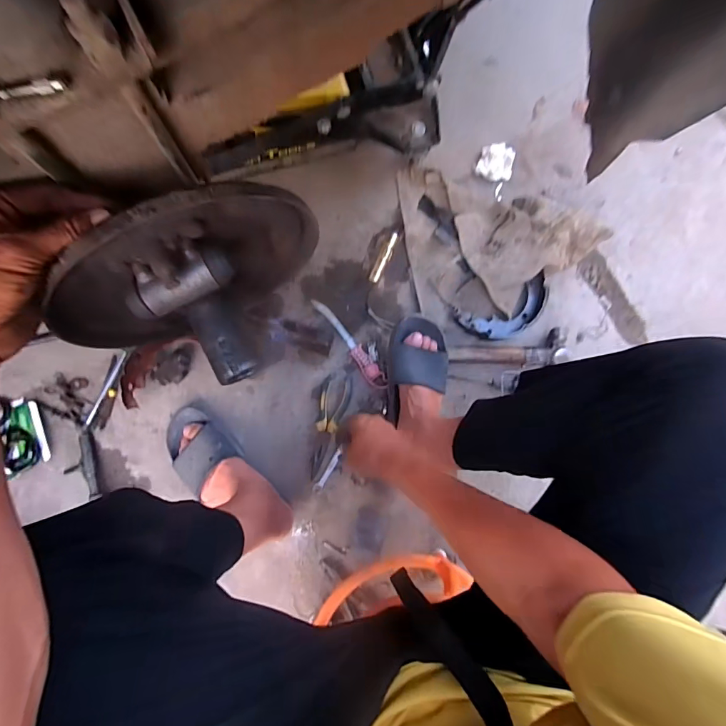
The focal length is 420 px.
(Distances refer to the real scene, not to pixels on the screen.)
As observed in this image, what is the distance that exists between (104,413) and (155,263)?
583 mm

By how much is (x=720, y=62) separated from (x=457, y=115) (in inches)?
26.89

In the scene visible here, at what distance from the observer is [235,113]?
299mm

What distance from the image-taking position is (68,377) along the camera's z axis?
723 mm

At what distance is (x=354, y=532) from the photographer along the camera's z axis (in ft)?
2.495

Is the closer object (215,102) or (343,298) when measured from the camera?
(215,102)

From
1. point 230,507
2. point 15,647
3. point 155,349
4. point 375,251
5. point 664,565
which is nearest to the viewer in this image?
point 15,647

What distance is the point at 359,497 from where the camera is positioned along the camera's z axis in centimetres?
76.9

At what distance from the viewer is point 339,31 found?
29.3 centimetres

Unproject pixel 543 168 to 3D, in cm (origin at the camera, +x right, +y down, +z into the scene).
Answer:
(38.5, -41.6, 88.1)

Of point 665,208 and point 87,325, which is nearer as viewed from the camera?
point 87,325

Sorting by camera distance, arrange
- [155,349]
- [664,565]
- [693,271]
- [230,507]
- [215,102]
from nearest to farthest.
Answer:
[215,102], [664,565], [230,507], [155,349], [693,271]

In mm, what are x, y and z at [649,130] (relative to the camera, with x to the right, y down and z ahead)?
(250, -204, 362)

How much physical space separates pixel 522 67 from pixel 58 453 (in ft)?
3.860

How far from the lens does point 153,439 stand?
0.745 metres

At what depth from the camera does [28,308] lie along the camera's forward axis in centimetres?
27.1

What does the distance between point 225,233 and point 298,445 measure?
1.715ft

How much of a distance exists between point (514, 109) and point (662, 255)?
1.450 ft

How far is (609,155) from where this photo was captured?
41.0cm

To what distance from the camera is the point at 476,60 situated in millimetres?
867

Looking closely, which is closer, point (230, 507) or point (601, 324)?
point (230, 507)

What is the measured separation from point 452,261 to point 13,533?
0.746 meters

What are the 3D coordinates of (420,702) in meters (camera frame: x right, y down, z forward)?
(0.050, 0.299, 0.383)
